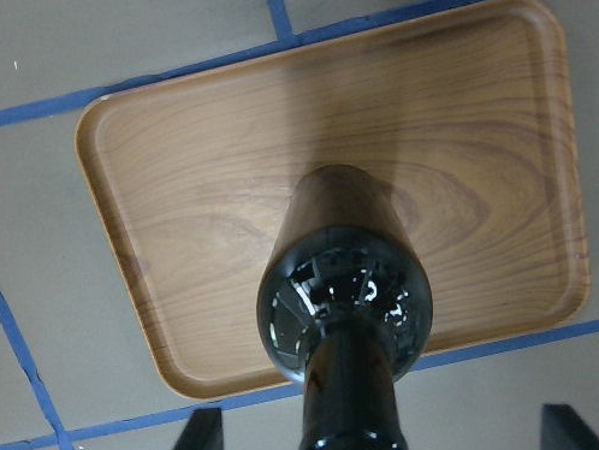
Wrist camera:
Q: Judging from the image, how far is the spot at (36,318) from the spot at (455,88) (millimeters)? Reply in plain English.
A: I get 332 millimetres.
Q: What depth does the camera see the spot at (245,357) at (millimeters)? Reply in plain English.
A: Somewhere near 415 millimetres.
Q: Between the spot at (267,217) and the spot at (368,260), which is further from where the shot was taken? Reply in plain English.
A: The spot at (267,217).
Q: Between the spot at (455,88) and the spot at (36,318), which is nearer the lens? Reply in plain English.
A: the spot at (455,88)
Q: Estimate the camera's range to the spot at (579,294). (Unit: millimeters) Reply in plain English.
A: It's 380 millimetres away.
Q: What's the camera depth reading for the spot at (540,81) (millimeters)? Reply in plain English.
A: Looks like 343 millimetres.
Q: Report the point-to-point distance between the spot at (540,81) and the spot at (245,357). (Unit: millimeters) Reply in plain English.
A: About 278 millimetres, straight-line.
